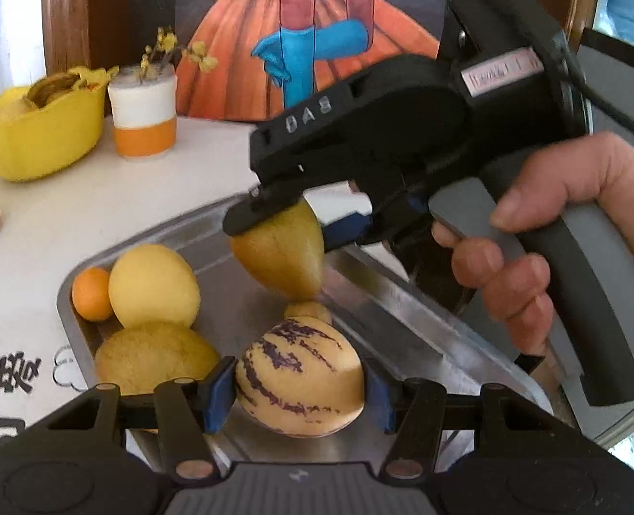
the surface at (515, 239) or the surface at (69, 12) farther away: The surface at (69, 12)
depth gap the surface at (105, 327) vs the surface at (82, 381): 29 millimeters
estimated 3D distance, the surface at (597, 338) to the surface at (563, 248): 34 millimeters
farther item, the surface at (396, 349) vs the surface at (597, 338): The surface at (396, 349)
depth of the surface at (563, 248): 106 millimeters
